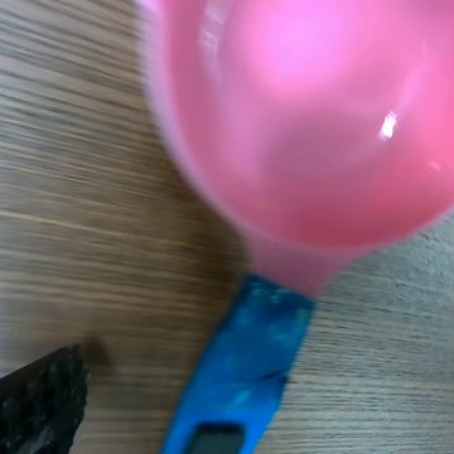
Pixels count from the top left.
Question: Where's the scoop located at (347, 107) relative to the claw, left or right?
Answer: right

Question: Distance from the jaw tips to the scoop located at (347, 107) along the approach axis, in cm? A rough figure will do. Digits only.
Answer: 4

